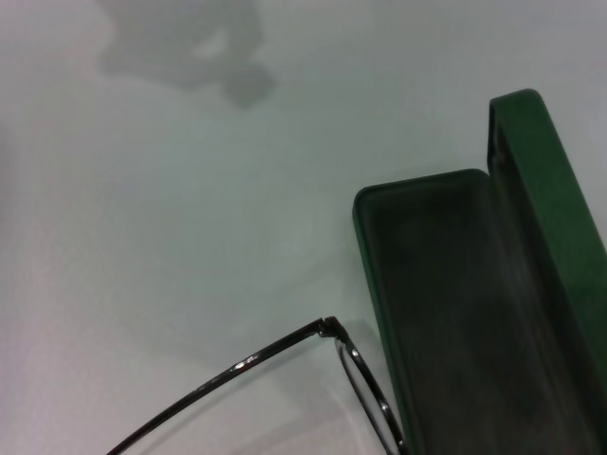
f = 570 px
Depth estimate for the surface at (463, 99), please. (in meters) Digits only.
0.287
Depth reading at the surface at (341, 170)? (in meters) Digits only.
0.271
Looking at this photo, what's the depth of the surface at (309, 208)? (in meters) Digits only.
0.264
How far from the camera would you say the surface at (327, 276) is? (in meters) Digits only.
0.253
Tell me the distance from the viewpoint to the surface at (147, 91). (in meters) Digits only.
0.281
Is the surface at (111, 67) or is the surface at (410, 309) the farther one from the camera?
surface at (111, 67)
